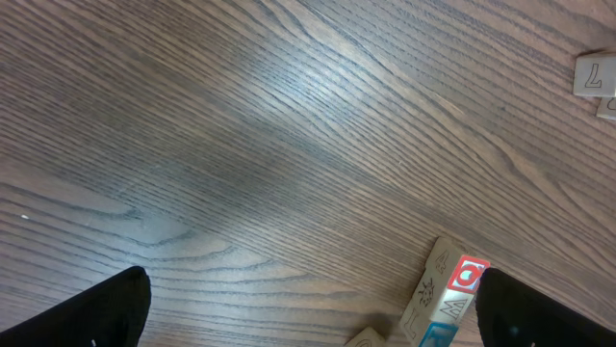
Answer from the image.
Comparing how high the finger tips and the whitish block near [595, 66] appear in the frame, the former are lower.
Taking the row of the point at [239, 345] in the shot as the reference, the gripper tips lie above it.
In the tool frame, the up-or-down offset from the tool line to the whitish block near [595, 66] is 4 cm up.
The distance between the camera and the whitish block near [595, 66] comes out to 23 cm.
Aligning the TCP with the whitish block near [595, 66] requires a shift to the right.
